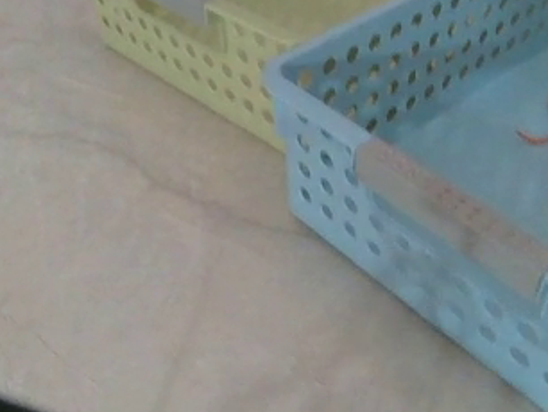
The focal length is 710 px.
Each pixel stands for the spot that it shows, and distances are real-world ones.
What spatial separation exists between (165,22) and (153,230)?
12.3 cm

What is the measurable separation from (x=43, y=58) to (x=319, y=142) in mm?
253

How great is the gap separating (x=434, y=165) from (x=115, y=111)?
0.611 feet

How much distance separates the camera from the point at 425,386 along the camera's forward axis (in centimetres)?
27.5

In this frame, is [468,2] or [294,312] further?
[468,2]

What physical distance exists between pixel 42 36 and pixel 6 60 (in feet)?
0.107

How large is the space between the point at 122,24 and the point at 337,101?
0.169m

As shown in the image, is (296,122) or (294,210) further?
(294,210)

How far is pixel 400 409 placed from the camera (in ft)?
0.881

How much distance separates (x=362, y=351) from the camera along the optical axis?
0.944 feet

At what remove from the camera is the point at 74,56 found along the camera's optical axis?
1.514ft

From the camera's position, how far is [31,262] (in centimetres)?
33.0

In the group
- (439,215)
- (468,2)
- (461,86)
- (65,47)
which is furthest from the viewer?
(65,47)

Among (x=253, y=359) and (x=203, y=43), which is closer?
(x=253, y=359)

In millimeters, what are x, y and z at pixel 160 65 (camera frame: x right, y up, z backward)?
(-68, 84, -424)

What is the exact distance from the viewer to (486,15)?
38.1 centimetres

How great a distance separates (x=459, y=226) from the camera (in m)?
0.225

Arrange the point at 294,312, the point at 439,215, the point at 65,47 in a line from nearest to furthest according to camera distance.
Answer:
the point at 439,215
the point at 294,312
the point at 65,47

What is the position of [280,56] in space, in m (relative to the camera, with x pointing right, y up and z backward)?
(0.003, 0.062, -0.294)

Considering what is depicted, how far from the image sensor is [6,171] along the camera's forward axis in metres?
0.379

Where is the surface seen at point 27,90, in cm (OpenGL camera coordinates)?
(-15.0, 7.1, -43.3)

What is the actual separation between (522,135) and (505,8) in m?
0.073

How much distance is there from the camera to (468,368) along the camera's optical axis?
281 mm
